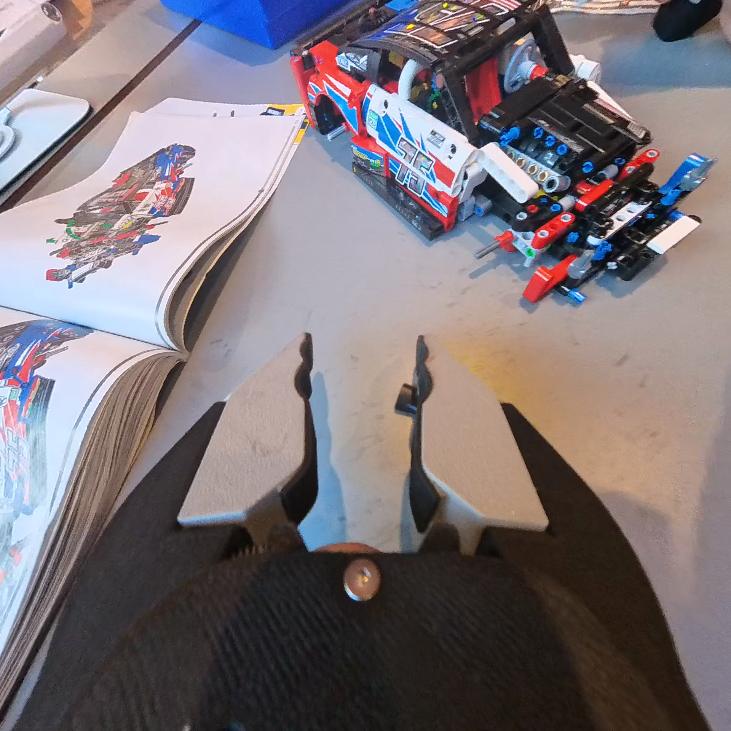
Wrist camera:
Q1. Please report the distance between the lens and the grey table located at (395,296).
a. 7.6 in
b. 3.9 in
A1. a

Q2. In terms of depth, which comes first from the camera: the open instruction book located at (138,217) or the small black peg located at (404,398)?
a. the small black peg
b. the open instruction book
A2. a

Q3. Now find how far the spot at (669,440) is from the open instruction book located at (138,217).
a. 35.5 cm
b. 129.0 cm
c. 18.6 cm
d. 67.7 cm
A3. a

